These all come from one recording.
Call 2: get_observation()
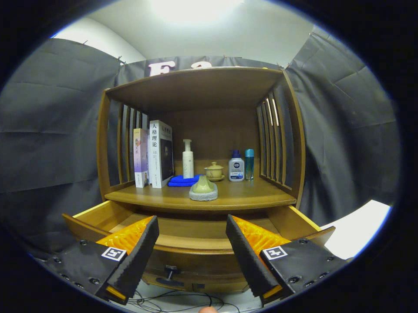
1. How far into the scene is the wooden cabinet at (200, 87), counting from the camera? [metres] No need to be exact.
0.41 m
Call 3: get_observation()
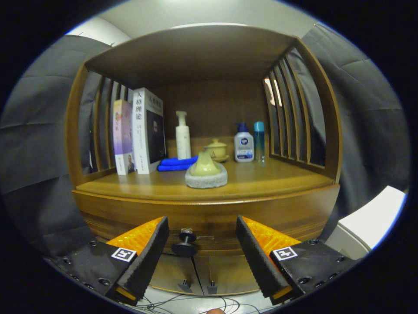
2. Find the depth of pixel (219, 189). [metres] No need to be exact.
0.22 m
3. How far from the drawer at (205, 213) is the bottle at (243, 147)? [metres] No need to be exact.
0.30 m
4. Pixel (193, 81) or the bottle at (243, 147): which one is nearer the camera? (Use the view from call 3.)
The bottle at (243, 147)
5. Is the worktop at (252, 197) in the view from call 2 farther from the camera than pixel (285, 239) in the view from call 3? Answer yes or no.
Yes
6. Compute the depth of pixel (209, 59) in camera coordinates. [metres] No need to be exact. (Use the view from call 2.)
1.30 m
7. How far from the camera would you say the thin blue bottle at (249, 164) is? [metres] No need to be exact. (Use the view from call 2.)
0.56 m
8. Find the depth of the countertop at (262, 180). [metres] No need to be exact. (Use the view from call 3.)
0.24 m
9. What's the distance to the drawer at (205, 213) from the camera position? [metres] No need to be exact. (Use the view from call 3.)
0.18 m
